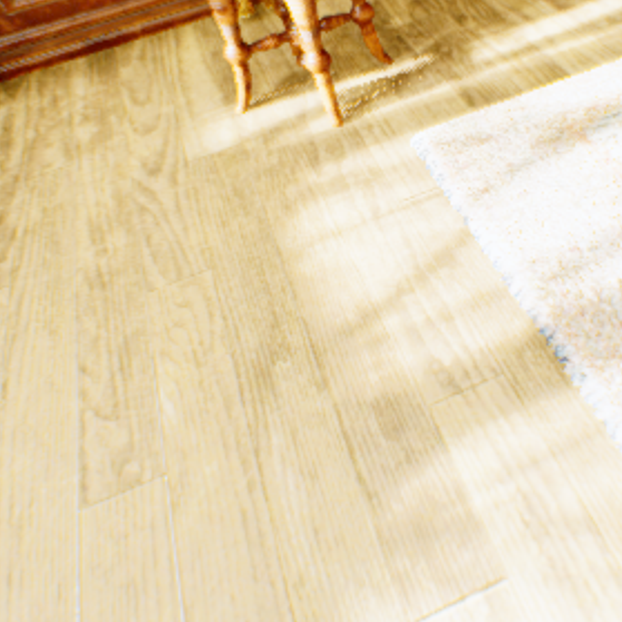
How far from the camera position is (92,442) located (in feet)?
4.82

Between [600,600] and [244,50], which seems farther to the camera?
[244,50]

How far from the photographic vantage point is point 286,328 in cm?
152

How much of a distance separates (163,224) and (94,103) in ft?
2.50

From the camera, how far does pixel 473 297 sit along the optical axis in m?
1.44

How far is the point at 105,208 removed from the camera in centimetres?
196

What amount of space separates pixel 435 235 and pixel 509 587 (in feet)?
2.46

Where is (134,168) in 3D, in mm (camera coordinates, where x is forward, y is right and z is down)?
(2053, -487, -415)

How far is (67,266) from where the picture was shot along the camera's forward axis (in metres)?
1.84

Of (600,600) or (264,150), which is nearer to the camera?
(600,600)

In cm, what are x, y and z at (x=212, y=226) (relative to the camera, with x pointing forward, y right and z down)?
(180, -23, -22)

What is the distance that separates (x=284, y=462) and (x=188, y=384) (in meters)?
0.28

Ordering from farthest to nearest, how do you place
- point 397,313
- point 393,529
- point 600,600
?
point 397,313 → point 393,529 → point 600,600

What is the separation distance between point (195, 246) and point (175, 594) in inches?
31.3

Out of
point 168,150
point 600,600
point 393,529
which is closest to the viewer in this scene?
point 600,600

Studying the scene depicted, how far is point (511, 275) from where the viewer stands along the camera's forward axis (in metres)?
1.42

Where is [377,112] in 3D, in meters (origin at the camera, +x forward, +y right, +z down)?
(1.95, 0.19, -0.57)

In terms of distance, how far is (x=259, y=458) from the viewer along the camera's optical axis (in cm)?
134

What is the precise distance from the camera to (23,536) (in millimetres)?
1380

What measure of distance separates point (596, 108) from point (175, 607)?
1388 millimetres

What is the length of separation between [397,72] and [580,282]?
3.34 feet

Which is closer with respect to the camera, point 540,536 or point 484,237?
point 540,536

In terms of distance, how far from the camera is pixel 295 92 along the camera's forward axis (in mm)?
2123
